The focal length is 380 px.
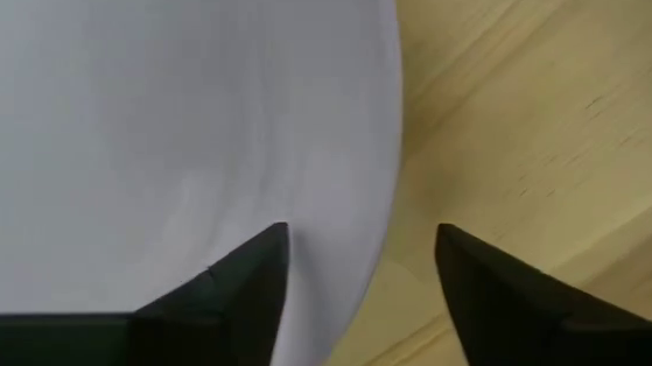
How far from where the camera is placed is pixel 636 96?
104 mm

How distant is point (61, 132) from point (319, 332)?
108 millimetres

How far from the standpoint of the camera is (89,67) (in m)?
0.111

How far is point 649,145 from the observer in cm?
11.0

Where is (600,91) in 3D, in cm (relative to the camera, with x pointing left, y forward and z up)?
(-7.8, 10.4, 2.6)

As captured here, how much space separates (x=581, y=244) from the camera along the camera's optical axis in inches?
4.93

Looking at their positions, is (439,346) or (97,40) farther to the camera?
(439,346)

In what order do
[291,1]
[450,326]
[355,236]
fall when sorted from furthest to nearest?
[450,326] → [355,236] → [291,1]

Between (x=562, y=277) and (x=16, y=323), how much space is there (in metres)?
0.149

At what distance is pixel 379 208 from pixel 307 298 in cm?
4.2

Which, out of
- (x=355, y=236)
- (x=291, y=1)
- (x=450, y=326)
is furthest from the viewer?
(x=450, y=326)

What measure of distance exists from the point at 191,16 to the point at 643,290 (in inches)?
6.82

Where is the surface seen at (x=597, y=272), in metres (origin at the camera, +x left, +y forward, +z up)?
(-0.095, 0.129, -0.031)

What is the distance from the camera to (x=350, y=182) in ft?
0.369

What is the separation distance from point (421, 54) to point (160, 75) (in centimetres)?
7.5

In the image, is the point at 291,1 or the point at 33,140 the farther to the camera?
the point at 33,140

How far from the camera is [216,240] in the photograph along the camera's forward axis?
139mm

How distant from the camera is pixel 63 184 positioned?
13.0 centimetres

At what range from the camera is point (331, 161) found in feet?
0.365

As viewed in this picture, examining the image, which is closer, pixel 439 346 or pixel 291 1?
pixel 291 1

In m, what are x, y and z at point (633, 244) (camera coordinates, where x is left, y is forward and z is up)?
(-0.104, 0.124, -0.021)

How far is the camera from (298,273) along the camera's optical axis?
0.416 ft
